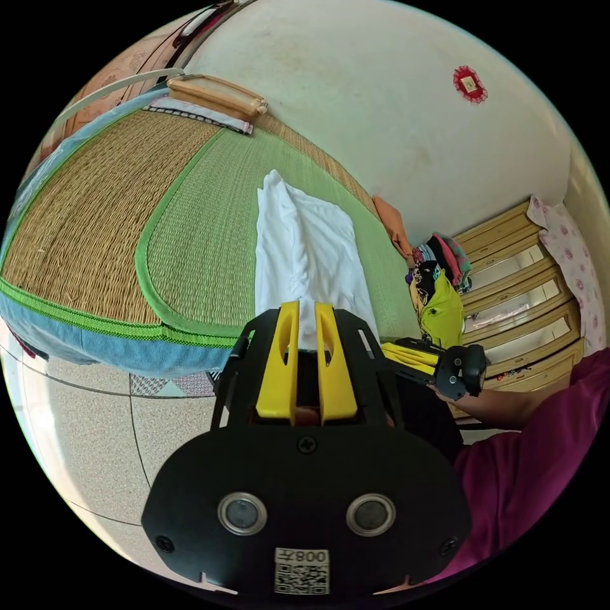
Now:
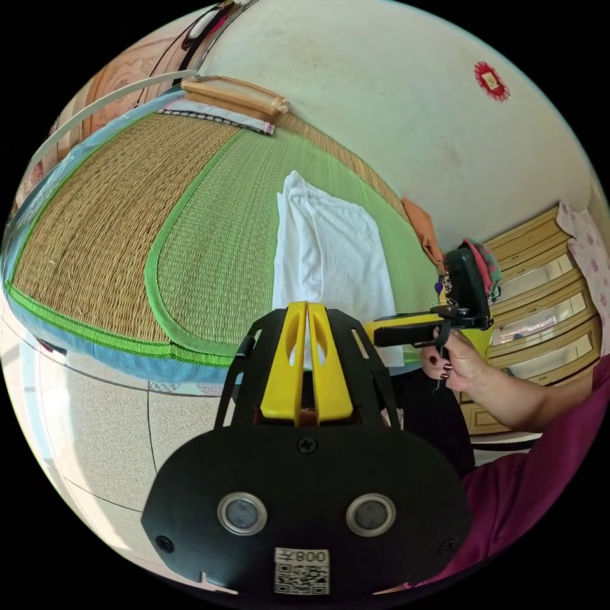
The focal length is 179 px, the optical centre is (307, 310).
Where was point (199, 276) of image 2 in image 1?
[187, 262]
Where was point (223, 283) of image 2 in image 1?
[210, 268]
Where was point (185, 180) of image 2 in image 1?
[170, 174]
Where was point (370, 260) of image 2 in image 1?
[343, 253]
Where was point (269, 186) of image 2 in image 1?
[248, 182]
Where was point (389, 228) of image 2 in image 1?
[360, 223]
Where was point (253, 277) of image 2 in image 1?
[237, 264]
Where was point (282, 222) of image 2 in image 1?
[262, 216]
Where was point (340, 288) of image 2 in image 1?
[317, 278]
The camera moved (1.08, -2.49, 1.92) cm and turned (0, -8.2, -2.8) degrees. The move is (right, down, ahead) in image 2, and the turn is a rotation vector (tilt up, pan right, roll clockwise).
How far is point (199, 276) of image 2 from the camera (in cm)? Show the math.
Same point in image 1: (187, 262)
Lens distortion: too large to triangulate
Depth by eye: about 18.3 cm
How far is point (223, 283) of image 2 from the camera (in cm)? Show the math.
Same point in image 1: (210, 268)
Lens distortion: too large to triangulate
Depth by eye: about 20.0 cm
